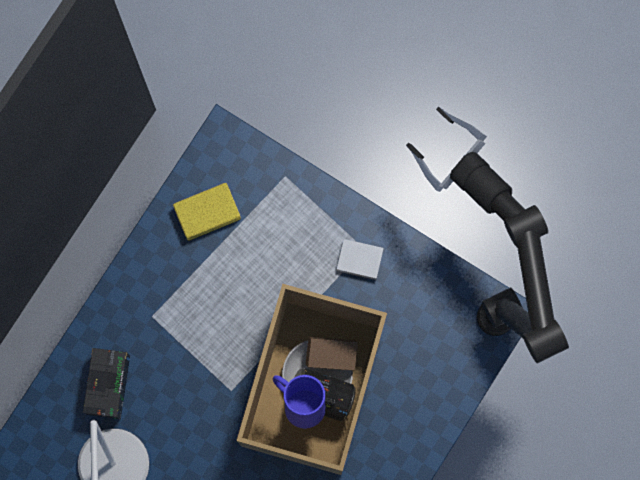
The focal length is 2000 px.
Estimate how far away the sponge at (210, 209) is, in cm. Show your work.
True span ≈ 11.3 cm
Opposite edges: (180, 222), (233, 200)
Span in the image = √((233 - 180)² + (222 - 200)²) = 57 px
Distance = focal length × true span / span in the image = 2000 × 11.3 / 57 = 396.5 cm
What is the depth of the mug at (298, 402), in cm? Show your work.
True span ≈ 9.3 cm
Opposite edges: (298, 376), (298, 426)
Span in the image = 426 - 376 = 50 px
Distance = focal length × true span / span in the image = 2000 × 9.3 / 50 = 372.0 cm
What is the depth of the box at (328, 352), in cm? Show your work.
True span ≈ 9.3 cm
Opposite edges: (307, 351), (355, 355)
Span in the image = √((355 - 307)² + (355 - 351)²) = 48 px
Distance = focal length × true span / span in the image = 2000 × 9.3 / 48 = 387.5 cm
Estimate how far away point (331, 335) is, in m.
3.88
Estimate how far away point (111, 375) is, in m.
3.80
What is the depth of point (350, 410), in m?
3.76
